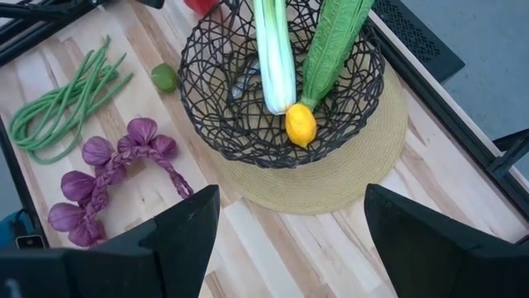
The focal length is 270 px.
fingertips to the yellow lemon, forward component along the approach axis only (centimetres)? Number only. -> 32.2
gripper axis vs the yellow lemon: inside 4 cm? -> no
